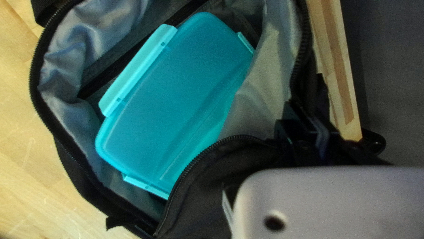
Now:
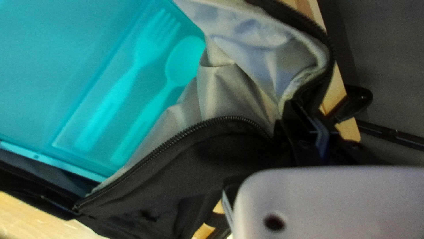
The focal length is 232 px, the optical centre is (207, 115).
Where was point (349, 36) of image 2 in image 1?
[366, 84]
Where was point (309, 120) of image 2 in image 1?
on the gripper
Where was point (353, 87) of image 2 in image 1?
[367, 131]
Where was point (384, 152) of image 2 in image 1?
hidden
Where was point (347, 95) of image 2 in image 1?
[363, 138]
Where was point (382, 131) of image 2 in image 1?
hidden
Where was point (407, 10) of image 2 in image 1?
[423, 74]
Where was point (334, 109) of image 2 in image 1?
hidden
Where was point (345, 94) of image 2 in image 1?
[361, 137]
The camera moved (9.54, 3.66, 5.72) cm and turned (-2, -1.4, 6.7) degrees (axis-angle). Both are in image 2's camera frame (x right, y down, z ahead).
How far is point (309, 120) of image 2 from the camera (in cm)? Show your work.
Match in image 1: it moves with the camera, so can't triangulate
Depth ≈ 14.0 cm
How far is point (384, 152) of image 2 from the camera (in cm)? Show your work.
Match in image 1: hidden, so can't triangulate
Depth ≈ 69.8 cm
